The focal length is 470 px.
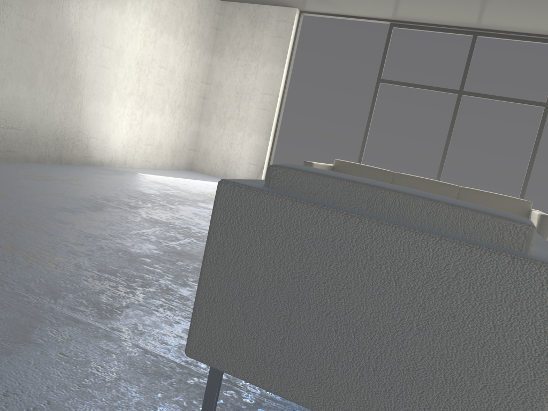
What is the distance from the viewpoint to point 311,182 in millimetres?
1063

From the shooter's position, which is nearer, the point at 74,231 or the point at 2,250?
the point at 2,250

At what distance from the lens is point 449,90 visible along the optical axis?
586 cm

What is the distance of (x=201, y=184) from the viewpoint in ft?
18.8

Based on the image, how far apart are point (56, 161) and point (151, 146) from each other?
59.4 inches

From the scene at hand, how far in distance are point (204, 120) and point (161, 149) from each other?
0.94m

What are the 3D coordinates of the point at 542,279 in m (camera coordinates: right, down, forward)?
(0.47, 0.13, 0.84)

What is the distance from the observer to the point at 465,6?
16.5 ft

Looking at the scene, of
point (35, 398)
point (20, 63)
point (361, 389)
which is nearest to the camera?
point (361, 389)

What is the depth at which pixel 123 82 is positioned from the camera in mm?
5489

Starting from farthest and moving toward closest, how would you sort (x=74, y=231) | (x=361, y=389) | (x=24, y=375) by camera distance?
1. (x=74, y=231)
2. (x=24, y=375)
3. (x=361, y=389)

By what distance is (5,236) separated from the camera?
2.25 meters

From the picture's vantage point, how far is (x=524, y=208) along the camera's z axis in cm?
386

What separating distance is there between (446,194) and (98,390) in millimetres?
3520

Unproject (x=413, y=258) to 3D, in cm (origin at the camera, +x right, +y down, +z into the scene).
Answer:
(27, 10, 92)

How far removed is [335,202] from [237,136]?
19.4ft

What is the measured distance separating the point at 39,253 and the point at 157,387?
3.78 feet

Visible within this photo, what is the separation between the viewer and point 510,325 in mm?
859

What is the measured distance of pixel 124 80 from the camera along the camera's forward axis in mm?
5488

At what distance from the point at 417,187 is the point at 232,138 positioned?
11.1 feet

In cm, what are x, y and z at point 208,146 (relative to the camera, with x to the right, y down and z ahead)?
(-96, -87, 703)

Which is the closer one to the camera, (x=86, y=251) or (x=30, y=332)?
(x=30, y=332)

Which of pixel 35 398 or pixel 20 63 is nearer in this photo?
pixel 35 398
